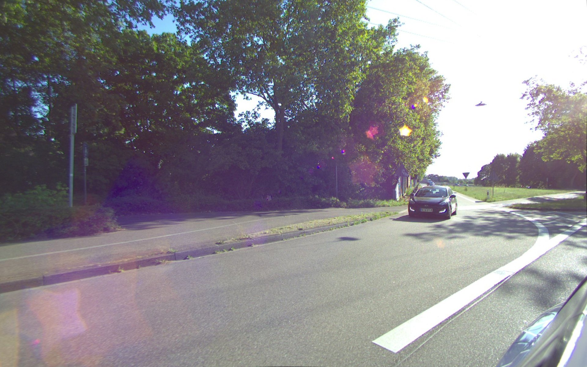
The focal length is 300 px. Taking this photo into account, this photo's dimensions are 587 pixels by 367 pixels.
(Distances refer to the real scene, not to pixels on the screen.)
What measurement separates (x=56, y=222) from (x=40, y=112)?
14.5 meters

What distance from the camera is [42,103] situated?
18007mm

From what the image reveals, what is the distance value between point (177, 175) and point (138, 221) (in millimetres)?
5712

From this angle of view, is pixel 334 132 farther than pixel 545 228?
Yes

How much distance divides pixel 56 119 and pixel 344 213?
17.6 m

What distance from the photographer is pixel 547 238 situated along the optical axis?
809 cm

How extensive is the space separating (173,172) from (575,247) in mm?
15271

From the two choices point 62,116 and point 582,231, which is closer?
point 582,231

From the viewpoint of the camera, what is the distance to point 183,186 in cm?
1613

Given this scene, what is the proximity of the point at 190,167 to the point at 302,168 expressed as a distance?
269 inches

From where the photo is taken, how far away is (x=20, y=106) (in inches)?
784

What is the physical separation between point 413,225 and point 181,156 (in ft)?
38.3

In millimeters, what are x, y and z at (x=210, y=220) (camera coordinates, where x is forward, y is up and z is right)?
(10662, -1385, -2772)

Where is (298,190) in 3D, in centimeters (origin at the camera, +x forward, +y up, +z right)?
(1917, -64, 59)

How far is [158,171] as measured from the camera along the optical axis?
17041 mm

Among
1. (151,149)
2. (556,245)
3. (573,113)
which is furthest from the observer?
(573,113)

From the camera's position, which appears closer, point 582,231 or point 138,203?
point 582,231

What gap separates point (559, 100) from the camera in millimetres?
22359

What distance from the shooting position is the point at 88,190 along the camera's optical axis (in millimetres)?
14215

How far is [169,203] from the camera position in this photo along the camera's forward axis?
46.2 ft

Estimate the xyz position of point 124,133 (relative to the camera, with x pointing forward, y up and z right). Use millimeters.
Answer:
(26516, 3906, -14429)

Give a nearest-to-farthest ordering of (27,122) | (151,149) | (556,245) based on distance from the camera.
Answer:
(556,245) → (151,149) → (27,122)

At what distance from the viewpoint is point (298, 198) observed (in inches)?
689
